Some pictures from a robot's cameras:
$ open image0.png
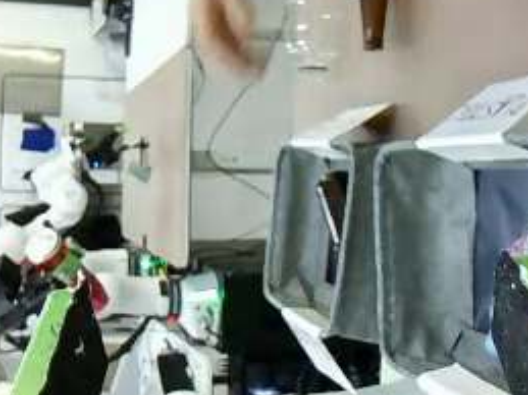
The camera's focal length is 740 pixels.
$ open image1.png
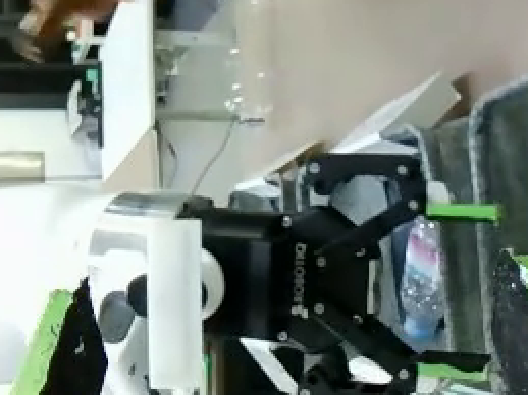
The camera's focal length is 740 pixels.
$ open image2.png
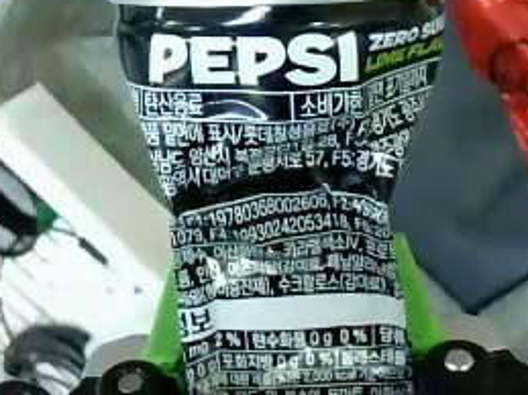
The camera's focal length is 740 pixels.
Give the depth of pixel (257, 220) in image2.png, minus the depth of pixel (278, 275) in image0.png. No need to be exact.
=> -91cm
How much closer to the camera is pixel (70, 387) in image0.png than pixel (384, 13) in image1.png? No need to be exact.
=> 68cm
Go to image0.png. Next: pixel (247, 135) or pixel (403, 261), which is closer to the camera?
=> Pixel (403, 261)
